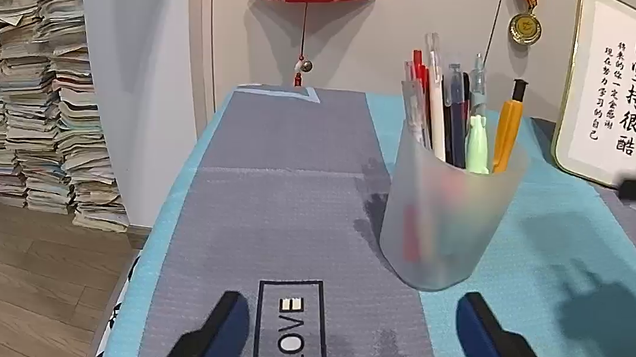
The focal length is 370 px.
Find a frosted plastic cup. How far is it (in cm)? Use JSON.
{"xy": [442, 211], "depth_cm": 19.0}
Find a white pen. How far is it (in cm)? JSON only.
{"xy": [436, 96], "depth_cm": 20.2}
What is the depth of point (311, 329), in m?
0.197
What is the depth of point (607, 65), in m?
0.344
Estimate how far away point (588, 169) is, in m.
0.377
